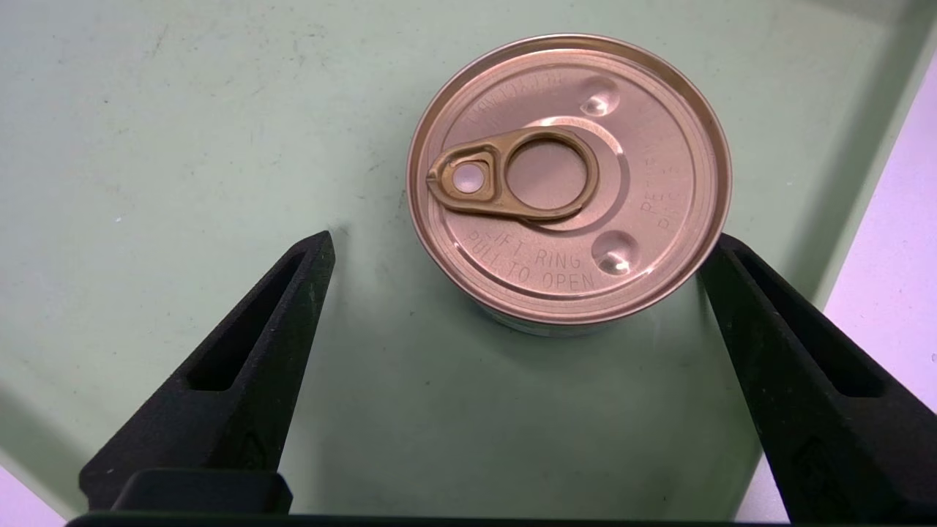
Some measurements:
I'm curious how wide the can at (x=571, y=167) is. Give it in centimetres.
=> 7 cm or so.
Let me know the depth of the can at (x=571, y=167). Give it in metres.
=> The depth is 0.10 m.
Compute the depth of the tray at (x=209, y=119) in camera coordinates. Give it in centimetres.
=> It's 16 cm away.
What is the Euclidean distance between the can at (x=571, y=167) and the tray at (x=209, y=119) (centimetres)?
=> Straight line: 12 cm.
